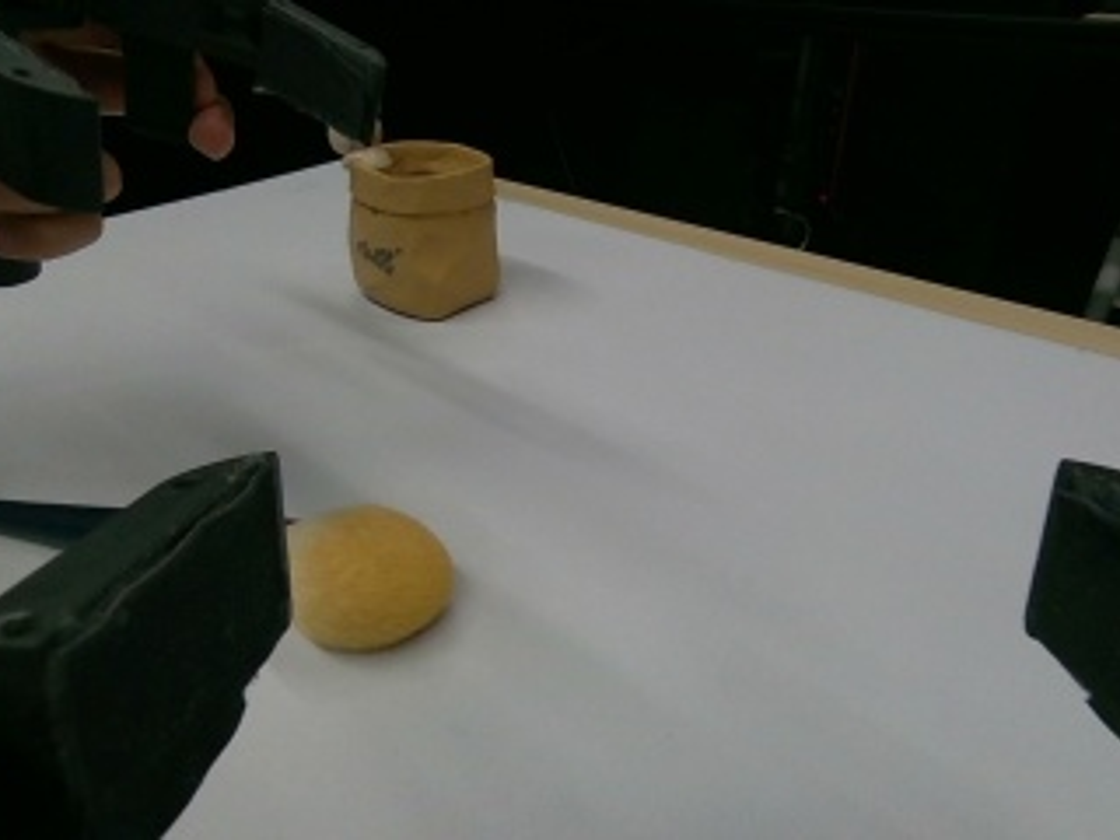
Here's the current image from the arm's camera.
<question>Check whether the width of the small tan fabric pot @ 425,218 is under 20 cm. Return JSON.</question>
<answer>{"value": true}</answer>
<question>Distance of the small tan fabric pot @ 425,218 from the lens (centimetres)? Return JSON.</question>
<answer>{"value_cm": 38.4}</answer>
